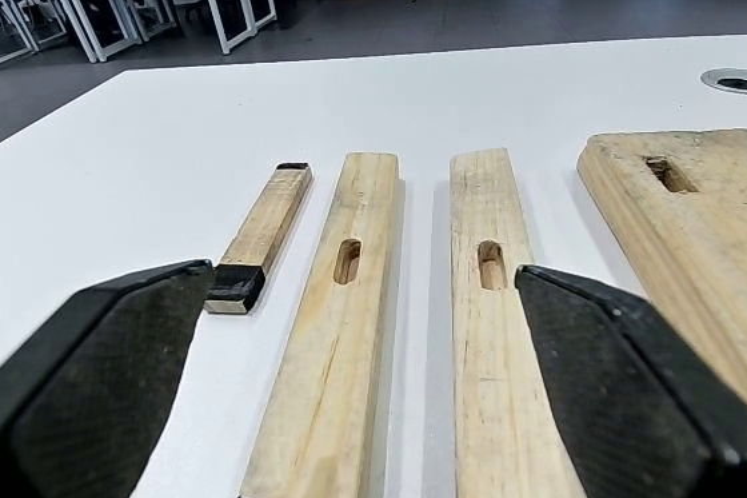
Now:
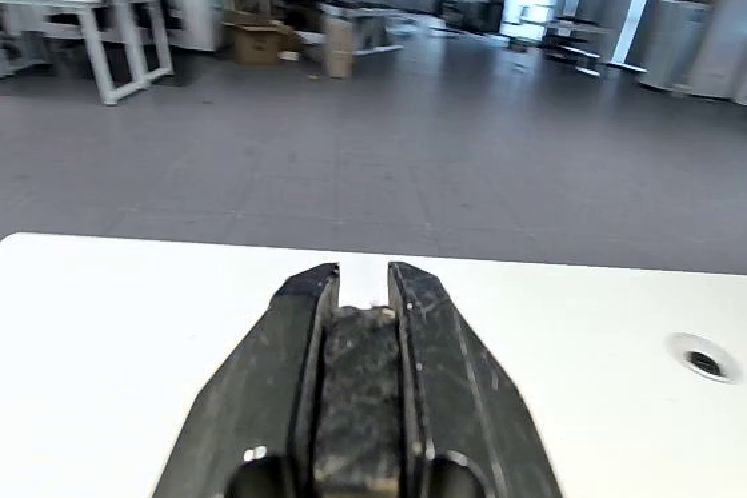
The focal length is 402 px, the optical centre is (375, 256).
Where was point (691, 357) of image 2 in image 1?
[726, 82]
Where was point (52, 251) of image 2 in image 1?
[157, 77]
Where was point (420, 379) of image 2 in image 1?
on the gripper
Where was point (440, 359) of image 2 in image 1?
on the gripper
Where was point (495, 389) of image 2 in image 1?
on the gripper
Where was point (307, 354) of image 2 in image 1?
on the gripper
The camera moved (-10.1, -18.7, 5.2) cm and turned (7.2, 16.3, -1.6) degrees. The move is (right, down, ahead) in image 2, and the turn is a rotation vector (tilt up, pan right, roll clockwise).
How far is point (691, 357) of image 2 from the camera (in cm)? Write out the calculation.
In image 1: (726, 82)
Lens distortion: small
With the camera's turn undone = (726, 82) rotated by (-7.2, -16.3, 1.6) degrees = (555, 169)
Parallax in y = 169 - 357 = -188 px
Pixels from centre = 169 - 256 = -87 px
Depth = (focal length · move down - pixels from centre · move ahead) / parallax = (402 · (-18.7) - (-87) · 5.2) / (-188) = (-7517.4 - (-452.4)) / (-188) = -7065 / (-188) = 37.6 cm
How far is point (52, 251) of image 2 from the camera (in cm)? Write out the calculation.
In image 1: (157, 77)
Lens distortion: small
With the camera's turn undone = (157, 77) rotated by (-7.2, -16.3, 1.6) degrees = (1, 94)
Parallax in y = 94 - 251 = -157 px
Pixels from centre = 94 - 256 = -162 px
Depth = (focal length · move down - pixels from centre · move ahead) / parallax = (402 · (-18.7) - (-162) · 5.2) / (-157) = (-7517.4 - (-842.4)) / (-157) = -6675 / (-157) = 42.5 cm
